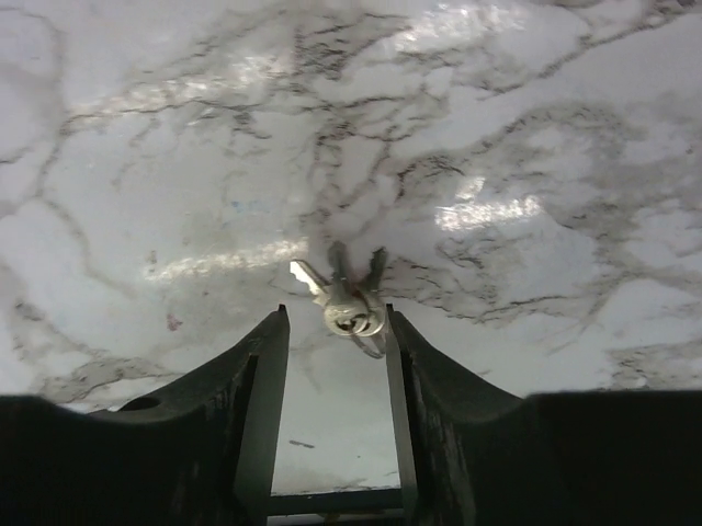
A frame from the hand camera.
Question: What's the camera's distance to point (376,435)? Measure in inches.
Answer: 8.2 in.

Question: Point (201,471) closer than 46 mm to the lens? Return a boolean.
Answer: False

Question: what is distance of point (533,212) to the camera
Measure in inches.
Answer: 6.4 in.

